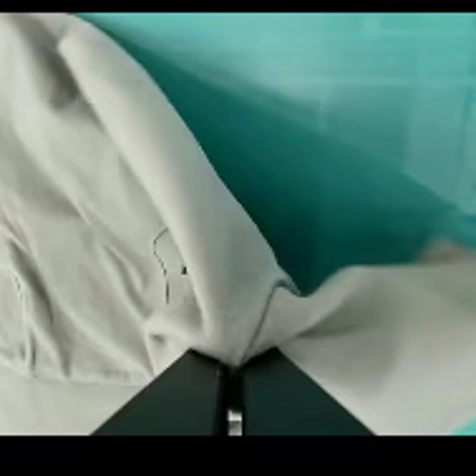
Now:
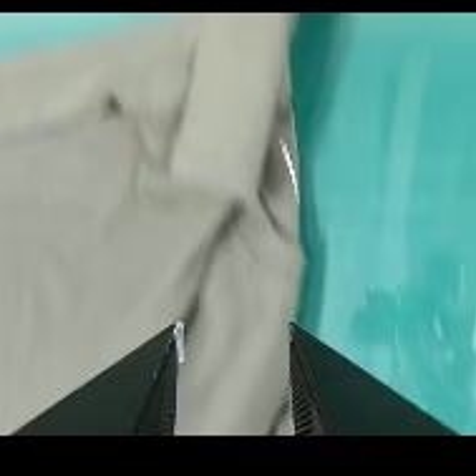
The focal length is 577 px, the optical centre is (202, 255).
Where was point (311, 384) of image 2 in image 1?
on the gripper
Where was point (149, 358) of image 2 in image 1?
on the gripper
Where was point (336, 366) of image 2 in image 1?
on the gripper
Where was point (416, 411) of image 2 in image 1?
on the gripper
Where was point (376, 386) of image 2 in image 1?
on the gripper
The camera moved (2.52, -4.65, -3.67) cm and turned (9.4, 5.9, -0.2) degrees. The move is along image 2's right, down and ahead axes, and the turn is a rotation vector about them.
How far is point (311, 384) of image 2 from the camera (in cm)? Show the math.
In image 1: it moves with the camera, so can't triangulate
Estimated depth ≈ 13.1 cm
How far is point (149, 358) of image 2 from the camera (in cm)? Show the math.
In image 1: it moves with the camera, so can't triangulate
Estimated depth ≈ 14.0 cm
